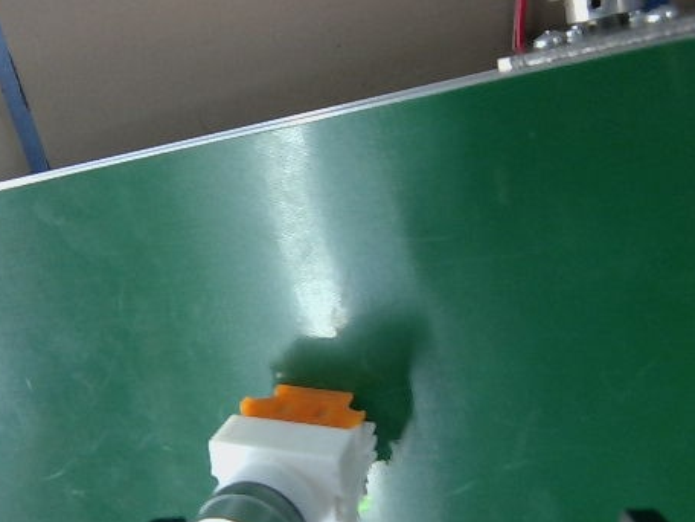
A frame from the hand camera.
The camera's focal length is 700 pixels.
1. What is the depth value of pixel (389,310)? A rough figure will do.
About 20 centimeters
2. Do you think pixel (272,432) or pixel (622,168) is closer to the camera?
Pixel (622,168)
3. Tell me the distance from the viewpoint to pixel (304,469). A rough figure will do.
About 19 centimeters
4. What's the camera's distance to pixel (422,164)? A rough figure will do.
About 18 centimeters
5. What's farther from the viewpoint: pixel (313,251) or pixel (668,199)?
Pixel (313,251)
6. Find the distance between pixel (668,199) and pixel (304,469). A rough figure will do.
About 12 centimeters
